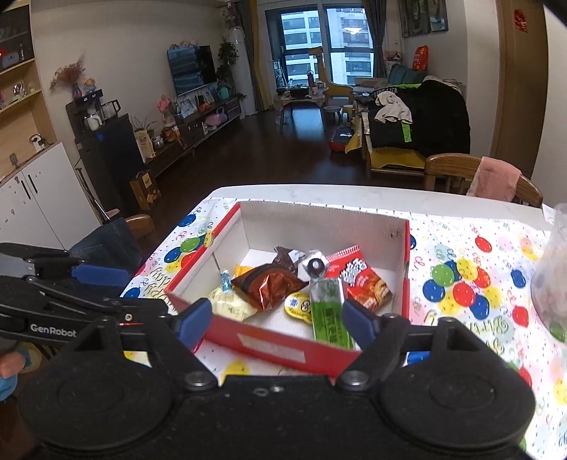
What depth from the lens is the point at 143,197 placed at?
2.179 metres

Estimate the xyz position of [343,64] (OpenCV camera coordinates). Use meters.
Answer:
(1.168, -3.187, 3.897)

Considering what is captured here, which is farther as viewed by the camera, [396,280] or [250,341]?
[396,280]

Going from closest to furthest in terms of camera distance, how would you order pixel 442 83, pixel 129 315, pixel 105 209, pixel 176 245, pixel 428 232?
pixel 129 315, pixel 428 232, pixel 176 245, pixel 442 83, pixel 105 209

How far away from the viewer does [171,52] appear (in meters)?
2.634

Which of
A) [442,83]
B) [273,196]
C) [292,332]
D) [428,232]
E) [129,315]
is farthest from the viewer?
[442,83]

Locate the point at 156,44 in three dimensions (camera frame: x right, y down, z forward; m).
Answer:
(-1.527, -2.471, 2.357)

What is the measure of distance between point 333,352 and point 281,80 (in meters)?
5.158

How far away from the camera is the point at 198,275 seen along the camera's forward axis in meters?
0.361

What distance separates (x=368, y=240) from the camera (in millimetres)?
398

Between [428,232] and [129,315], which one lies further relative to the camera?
[428,232]

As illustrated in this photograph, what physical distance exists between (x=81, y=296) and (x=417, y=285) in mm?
432

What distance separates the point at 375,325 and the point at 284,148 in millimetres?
3020

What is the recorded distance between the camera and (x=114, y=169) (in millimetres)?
1928

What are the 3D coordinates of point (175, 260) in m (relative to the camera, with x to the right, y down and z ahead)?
(-0.210, 0.041, 0.513)

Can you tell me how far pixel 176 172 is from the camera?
9.257ft

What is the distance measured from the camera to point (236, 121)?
4.179 metres

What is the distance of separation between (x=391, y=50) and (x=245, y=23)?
8.444 ft

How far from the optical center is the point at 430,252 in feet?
1.411

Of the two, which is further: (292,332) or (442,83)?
(442,83)

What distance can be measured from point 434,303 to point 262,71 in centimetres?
495.3

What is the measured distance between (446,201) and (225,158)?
8.863 feet

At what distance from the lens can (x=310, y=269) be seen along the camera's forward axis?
0.350 metres
